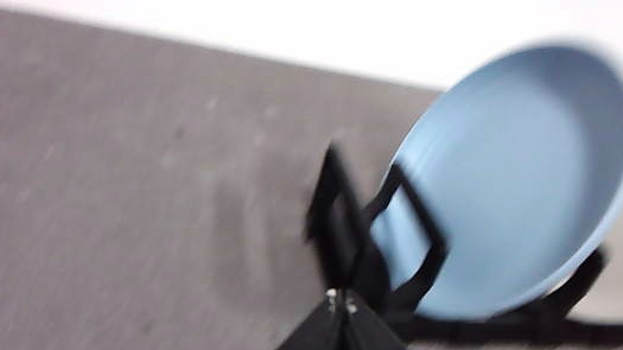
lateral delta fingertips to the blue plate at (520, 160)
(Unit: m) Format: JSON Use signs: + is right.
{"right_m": 0.126}

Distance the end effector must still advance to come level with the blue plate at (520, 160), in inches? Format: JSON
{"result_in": 9.8}

